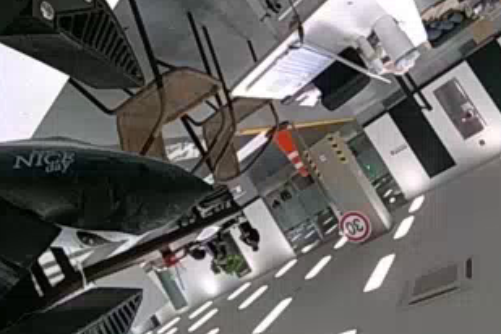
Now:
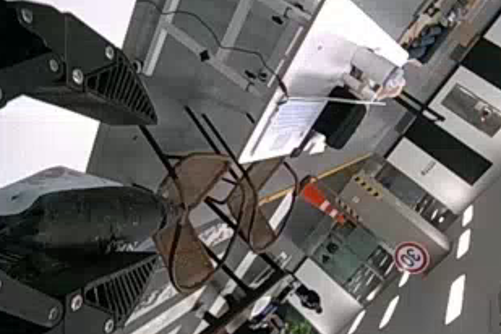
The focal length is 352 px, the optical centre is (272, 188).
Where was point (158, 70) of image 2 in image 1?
out of view
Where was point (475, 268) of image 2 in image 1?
[405, 251]
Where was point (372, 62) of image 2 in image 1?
[393, 35]
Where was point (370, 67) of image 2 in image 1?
[390, 39]
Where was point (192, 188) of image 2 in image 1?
[172, 102]
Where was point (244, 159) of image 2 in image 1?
[238, 92]
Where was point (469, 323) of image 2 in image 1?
[384, 296]
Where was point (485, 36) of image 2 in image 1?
[498, 39]
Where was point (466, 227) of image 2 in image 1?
[411, 214]
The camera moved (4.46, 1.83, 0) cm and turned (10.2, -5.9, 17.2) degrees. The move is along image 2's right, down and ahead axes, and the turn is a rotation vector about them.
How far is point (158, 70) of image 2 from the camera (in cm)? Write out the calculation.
In image 1: out of view, so can't triangulate
Estimated depth ~ 161.5 cm
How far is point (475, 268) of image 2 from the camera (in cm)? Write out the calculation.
In image 1: (405, 251)
Lens distortion: small
Without the rotation = (405, 251) rotated by (-10.2, 5.9, -17.2) degrees = (478, 270)
Disparity in x = 478 - 475 = 3 px, too small to triangulate
Estimated depth ~ 523.1 cm
